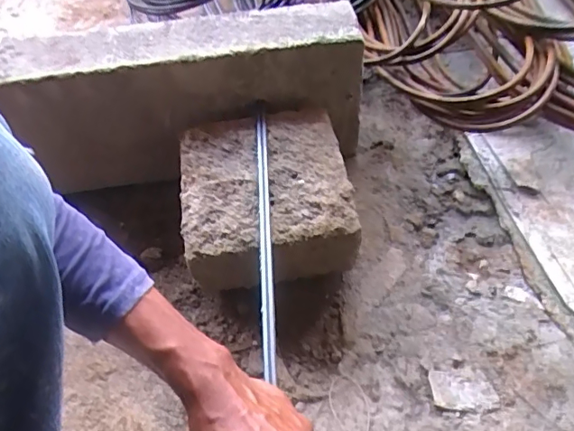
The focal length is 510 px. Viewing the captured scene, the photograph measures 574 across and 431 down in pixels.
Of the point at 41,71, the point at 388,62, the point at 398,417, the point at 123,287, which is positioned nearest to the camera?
the point at 123,287

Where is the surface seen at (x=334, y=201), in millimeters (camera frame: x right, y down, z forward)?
(53, -16, 580)

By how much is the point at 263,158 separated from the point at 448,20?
14.90 inches

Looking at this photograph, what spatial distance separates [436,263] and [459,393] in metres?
0.167

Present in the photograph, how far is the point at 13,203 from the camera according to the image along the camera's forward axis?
206 mm

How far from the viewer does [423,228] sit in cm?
69.7

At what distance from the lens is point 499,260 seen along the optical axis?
64.0 cm

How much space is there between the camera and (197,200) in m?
0.585

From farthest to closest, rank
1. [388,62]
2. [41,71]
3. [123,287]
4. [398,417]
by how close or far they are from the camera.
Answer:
[388,62] → [41,71] → [398,417] → [123,287]

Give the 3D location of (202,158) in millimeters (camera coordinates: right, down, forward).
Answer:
(-104, -70, 628)

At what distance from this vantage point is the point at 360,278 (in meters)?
0.652

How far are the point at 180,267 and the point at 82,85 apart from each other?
265mm

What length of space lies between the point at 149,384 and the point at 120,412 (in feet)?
0.139

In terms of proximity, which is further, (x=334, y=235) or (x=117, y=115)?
(x=117, y=115)

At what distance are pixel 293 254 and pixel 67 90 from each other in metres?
0.363

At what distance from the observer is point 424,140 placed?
31.04 inches

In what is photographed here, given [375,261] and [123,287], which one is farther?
[375,261]

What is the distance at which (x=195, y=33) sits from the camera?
64.4 centimetres

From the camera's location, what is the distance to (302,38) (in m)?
0.622

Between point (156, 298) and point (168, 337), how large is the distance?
1.42 inches

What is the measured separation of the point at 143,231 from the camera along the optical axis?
739 mm

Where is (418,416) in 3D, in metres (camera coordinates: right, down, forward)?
(0.139, 0.213, 0.558)
